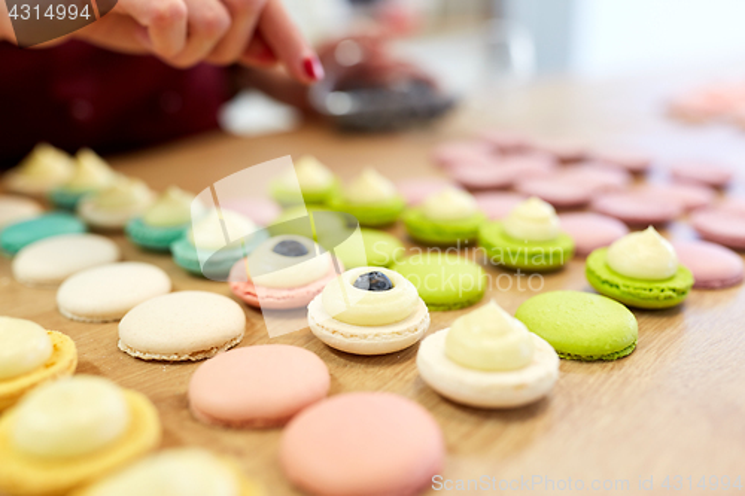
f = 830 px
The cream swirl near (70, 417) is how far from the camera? 22.0 cm
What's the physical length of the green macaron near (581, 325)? 4.4 cm
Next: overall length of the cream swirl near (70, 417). 3.2 cm
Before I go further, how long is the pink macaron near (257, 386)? 4.4 cm
